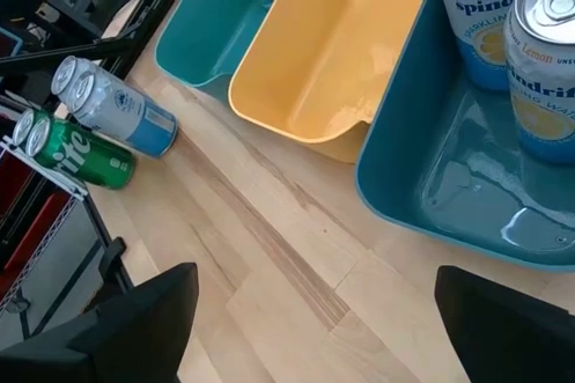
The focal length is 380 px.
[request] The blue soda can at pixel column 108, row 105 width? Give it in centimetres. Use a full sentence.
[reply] The blue soda can at pixel column 108, row 105 is approximately 6.3 centimetres in width.
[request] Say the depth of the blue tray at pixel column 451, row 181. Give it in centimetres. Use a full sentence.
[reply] In camera coordinates, the blue tray at pixel column 451, row 181 has a depth of 28.1 centimetres.
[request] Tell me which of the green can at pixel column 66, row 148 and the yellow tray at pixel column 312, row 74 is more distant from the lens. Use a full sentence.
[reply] For the green can at pixel column 66, row 148 versus the yellow tray at pixel column 312, row 74, the deeper object is the green can.
